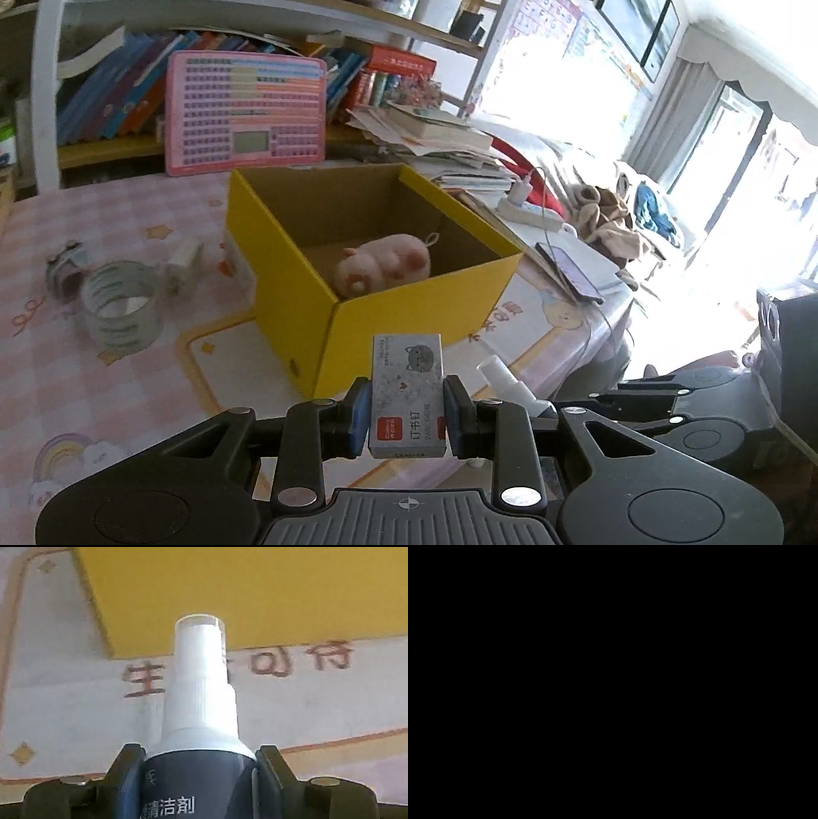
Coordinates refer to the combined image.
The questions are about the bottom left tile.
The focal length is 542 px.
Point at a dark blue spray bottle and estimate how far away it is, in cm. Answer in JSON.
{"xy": [198, 799], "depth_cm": 11.6}
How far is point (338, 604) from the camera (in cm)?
29.4
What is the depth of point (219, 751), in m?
0.124
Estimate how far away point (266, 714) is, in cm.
29.4
